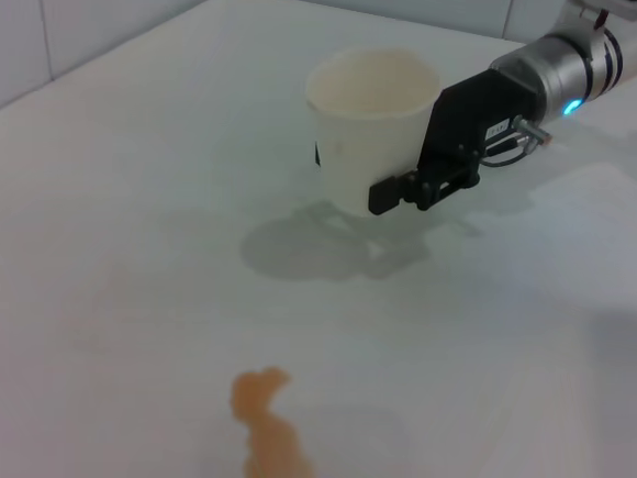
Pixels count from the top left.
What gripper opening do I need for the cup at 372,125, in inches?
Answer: About 2.7 in
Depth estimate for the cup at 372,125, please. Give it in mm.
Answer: About 368 mm
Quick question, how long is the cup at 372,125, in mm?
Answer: About 100 mm
